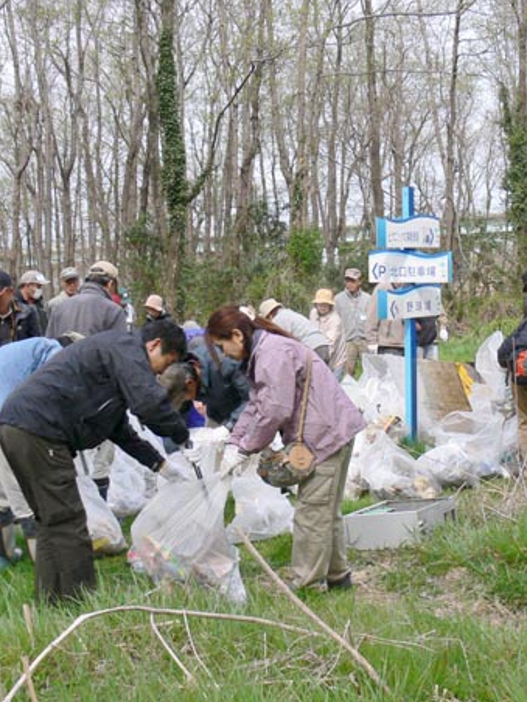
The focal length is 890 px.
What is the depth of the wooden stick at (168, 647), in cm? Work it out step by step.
Opposite edges: (149, 617), (191, 682)
Actual size ≈ 25.8 cm
Size in pixels = √((191 − 149)² + (682 − 617)²) = 77 px
Distance = focal length × actual size ÷ size in pixels = 890 × 25.8 ÷ 77 = 298.2 cm
